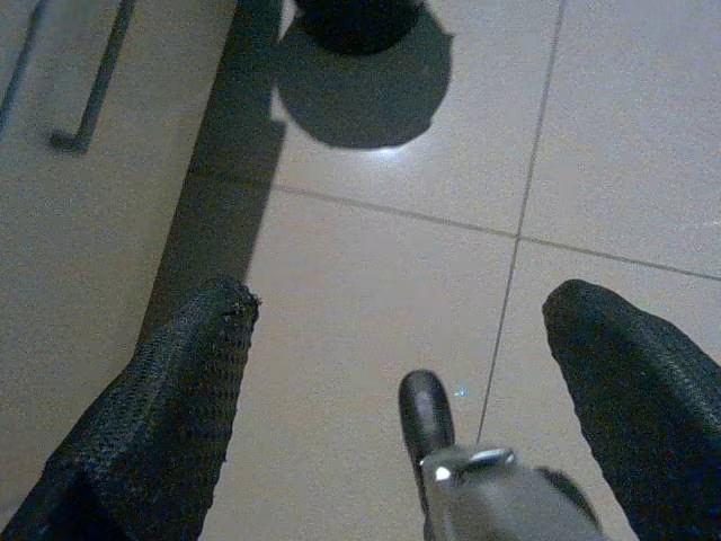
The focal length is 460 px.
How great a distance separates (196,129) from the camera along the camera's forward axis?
1.710 feet

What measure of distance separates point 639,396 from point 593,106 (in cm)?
72.2

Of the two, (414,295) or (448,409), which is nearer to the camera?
(448,409)

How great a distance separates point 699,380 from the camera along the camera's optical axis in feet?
0.211

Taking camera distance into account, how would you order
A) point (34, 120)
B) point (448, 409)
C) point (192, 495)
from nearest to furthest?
point (192, 495)
point (34, 120)
point (448, 409)

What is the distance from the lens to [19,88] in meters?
0.292

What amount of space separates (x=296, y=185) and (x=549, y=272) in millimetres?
387

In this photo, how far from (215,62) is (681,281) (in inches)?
26.23

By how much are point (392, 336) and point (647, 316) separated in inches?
22.53

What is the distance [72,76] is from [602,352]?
0.383 m

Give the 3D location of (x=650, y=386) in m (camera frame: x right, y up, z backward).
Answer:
(0.043, -0.017, -0.068)

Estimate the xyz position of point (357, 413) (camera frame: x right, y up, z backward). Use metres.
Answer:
(-0.006, -0.196, -0.631)

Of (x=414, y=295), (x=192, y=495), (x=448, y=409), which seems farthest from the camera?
(x=414, y=295)

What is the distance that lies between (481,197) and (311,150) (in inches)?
10.44

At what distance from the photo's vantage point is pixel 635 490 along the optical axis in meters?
0.072

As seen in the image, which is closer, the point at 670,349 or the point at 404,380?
the point at 670,349

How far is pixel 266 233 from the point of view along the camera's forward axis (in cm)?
67.9

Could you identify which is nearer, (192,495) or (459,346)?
(192,495)

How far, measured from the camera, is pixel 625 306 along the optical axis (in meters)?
0.083

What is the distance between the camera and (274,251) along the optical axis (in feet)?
2.218

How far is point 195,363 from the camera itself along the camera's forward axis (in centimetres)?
7.1

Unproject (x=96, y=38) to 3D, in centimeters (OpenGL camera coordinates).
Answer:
(-19.7, 17.2, -33.7)

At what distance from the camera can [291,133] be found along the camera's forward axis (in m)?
0.698
